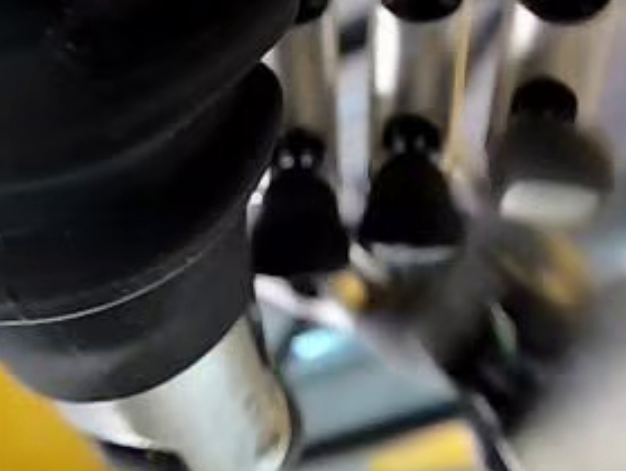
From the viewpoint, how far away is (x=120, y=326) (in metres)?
0.085

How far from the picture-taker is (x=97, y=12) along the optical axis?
0.052 metres

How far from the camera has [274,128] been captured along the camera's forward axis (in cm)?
8.7

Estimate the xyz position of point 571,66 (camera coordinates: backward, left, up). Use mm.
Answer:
(-133, -50, 33)

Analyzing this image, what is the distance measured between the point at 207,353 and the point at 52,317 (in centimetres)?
3.8

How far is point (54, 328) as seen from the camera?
0.259 feet

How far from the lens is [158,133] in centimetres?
6.1

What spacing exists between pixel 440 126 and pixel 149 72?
0.103 meters

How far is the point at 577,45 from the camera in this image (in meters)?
0.124

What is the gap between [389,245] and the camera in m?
0.155

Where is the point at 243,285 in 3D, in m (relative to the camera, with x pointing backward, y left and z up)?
(-0.104, 0.011, -0.008)

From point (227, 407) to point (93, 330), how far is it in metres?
0.054

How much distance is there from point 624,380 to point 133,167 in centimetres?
19.1

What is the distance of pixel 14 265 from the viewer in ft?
0.231

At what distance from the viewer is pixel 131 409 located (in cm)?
10.7

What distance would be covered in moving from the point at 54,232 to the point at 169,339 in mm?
31

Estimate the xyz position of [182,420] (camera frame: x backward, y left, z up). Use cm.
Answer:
(-12.2, 2.3, -3.3)
